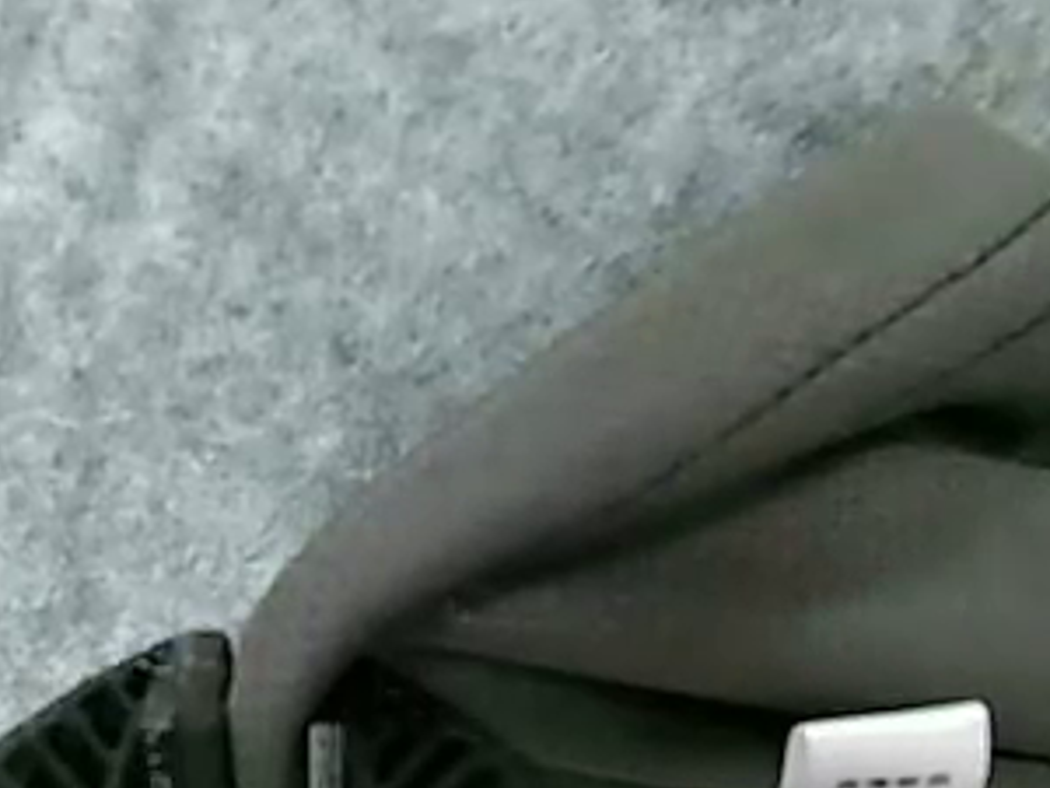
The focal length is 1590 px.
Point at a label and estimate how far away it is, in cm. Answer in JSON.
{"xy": [883, 765], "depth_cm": 14.2}
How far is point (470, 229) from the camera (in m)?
0.139
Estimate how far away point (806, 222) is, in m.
0.128
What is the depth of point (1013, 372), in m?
0.132
